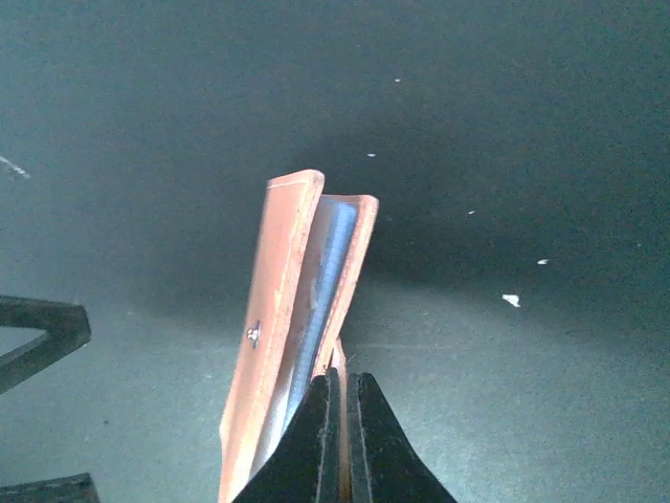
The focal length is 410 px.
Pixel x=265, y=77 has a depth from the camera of 18.6 cm.
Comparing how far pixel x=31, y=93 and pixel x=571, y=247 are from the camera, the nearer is pixel x=571, y=247.
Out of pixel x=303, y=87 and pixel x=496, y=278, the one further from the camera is pixel x=303, y=87.
